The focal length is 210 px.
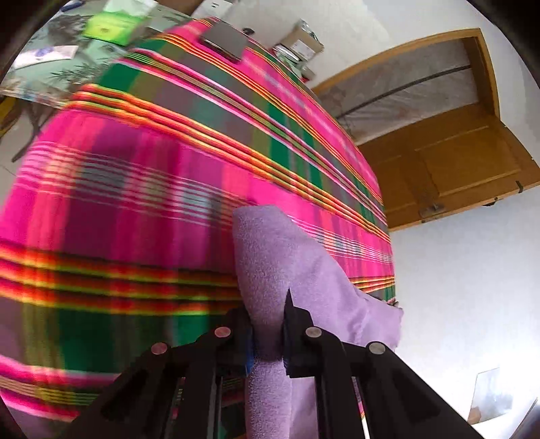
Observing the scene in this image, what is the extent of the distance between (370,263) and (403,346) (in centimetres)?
114.9

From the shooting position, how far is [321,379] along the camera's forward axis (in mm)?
59

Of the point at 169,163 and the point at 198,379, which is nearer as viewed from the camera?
the point at 198,379

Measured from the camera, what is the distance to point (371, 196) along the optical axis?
21.45 inches

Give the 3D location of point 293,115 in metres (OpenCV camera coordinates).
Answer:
(0.044, -0.205, 0.308)

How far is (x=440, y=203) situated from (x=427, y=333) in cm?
83.1

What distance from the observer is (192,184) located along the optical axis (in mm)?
150

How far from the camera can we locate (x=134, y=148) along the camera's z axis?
0.388 ft

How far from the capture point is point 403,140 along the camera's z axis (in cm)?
135.8

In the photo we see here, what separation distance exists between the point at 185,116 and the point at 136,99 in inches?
1.96

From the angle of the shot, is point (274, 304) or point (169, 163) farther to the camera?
point (169, 163)

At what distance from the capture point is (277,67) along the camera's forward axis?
33.4 centimetres

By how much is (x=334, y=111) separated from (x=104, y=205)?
6.211 ft

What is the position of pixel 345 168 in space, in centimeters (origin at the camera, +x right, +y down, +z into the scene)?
(17.9, -15.5, 43.3)

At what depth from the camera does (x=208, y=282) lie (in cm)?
14.3

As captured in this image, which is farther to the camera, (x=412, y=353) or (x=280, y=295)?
(x=412, y=353)

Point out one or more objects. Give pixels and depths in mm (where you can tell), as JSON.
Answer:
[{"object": "lilac garment", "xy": [286, 263]}, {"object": "plaid cloth", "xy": [135, 202], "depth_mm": 115}, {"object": "wooden door", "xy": [455, 162]}]

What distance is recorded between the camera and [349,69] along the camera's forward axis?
91.9 cm
